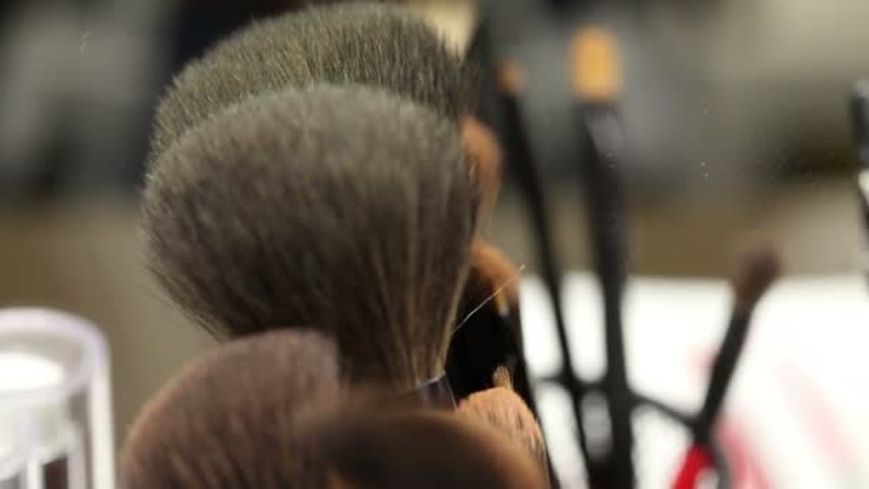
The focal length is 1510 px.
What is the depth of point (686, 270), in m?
0.411
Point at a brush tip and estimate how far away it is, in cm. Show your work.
Position in the image: (595, 65)
Opposite edges: (592, 27), (599, 102)
Size in the image = √((599 − 592)² + (102 − 27)²) = 75 px
Real size ≈ 1.6 cm
Distance from the camera = focal length × real size / size in the image = 1510 × 1.6 / 75 = 32.2 cm
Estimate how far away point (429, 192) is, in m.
0.232
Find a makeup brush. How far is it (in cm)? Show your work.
Position in the image: (540, 230)
Opposite edges: (503, 65), (592, 471)
Size in the image = √((592 − 503)² + (471 − 65)²) = 416 px
Real size ≈ 9.3 cm
Distance from the camera = focal length × real size / size in the image = 1510 × 9.3 / 416 = 33.8 cm
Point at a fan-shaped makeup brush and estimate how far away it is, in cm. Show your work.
Position in the image: (320, 226)
Opposite edges: (149, 180), (466, 266)
Size in the image = √((466 − 149)² + (266 − 180)²) = 328 px
Real size ≈ 5.1 cm
Distance from the camera = focal length × real size / size in the image = 1510 × 5.1 / 328 = 23.5 cm
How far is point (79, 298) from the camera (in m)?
0.421
